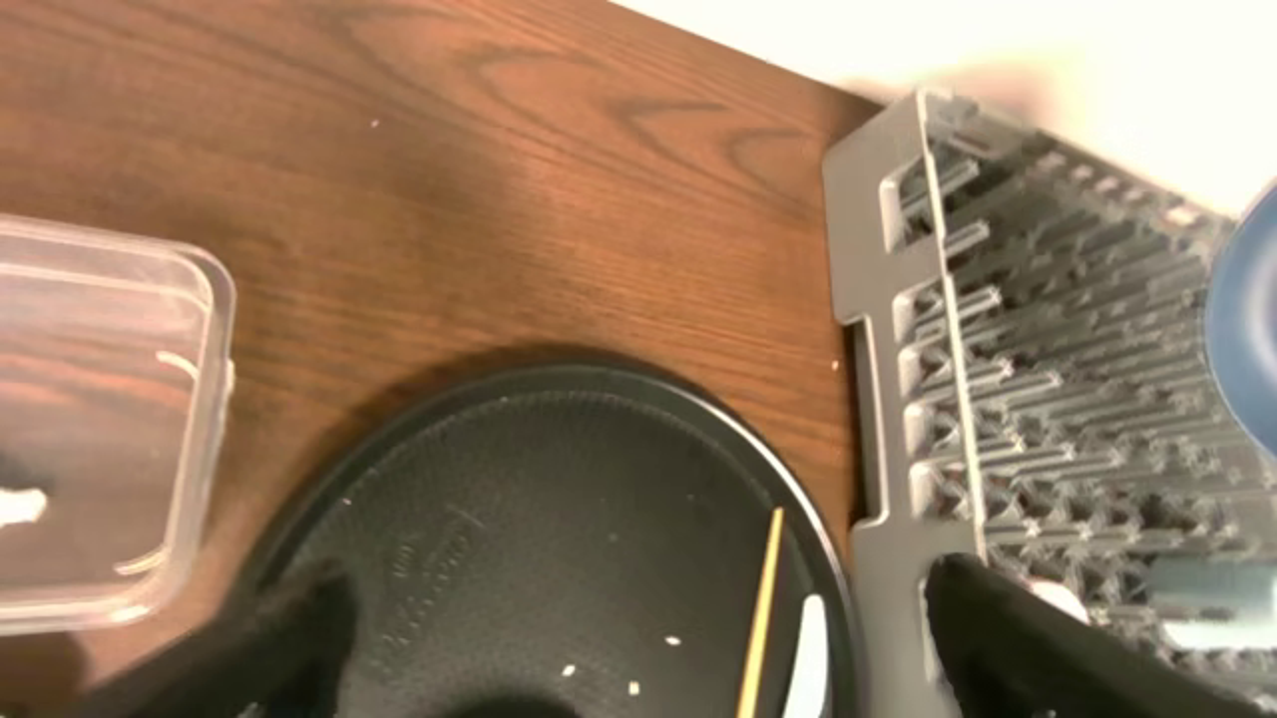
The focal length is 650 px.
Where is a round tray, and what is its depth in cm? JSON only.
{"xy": [539, 521], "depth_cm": 36.2}
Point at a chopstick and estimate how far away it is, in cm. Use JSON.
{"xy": [751, 679], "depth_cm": 38.8}
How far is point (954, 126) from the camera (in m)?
0.50
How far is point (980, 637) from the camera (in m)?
0.08
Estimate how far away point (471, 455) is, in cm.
35.6
